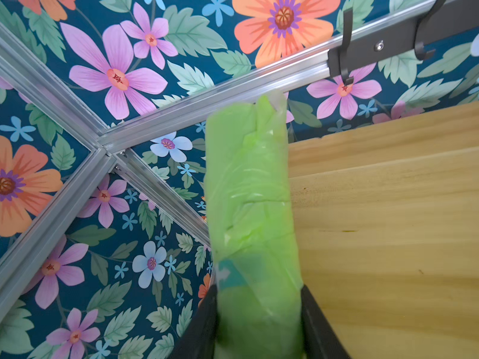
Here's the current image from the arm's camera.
Can you tell me if the wallpaper at (110, 299) is right or left of the green roll at (250, 216) in this shot?
A: left
B: right

A

Would carrying the green roll at (250, 216) to the wallpaper at (110, 299) move it farther from the camera or closer to the camera?
A: farther
B: closer

A

To get the wallpaper at (110, 299) onto the green roll at (250, 216), is the required image direction down or up?
A: up
B: down

A

